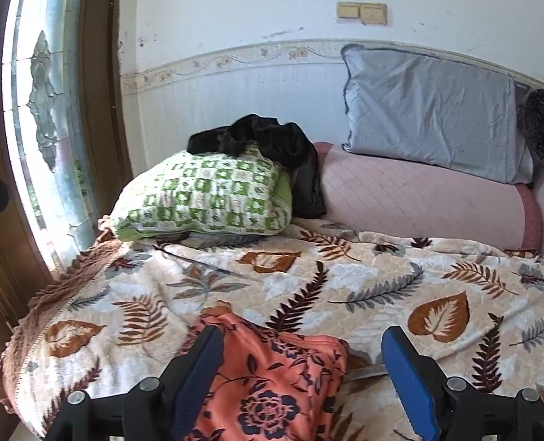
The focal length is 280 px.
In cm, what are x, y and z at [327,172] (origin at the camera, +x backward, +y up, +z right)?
(-75.3, 13.6, 15.3)

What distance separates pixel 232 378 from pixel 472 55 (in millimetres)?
1112

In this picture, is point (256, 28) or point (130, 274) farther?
point (256, 28)

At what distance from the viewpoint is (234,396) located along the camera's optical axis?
0.934 ft

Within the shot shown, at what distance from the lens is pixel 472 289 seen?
0.48 meters

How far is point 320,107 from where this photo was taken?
35.84 inches

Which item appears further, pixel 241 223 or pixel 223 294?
pixel 241 223

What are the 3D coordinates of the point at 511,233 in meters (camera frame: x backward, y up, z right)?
(-0.558, -0.014, 0.670)

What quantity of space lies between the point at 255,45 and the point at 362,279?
89.6 cm

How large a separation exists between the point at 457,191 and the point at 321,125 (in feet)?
1.69

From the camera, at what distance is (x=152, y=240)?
2.358ft

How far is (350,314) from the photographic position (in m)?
0.47

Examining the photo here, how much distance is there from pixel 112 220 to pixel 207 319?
0.49 metres

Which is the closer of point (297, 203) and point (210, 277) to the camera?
point (210, 277)

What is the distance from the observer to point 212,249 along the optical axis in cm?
67.6

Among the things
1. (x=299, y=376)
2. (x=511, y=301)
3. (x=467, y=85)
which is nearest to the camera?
(x=299, y=376)

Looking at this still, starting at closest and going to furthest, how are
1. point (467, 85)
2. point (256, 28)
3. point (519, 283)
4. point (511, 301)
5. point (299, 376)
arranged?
1. point (299, 376)
2. point (511, 301)
3. point (519, 283)
4. point (467, 85)
5. point (256, 28)

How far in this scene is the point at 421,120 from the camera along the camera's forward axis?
69.0 cm

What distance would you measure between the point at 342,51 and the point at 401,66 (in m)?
0.20

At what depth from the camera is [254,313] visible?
1.621 feet

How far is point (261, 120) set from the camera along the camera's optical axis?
2.615 feet

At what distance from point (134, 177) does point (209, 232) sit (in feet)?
2.61

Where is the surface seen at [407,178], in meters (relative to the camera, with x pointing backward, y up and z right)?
(-0.688, 0.125, 0.369)
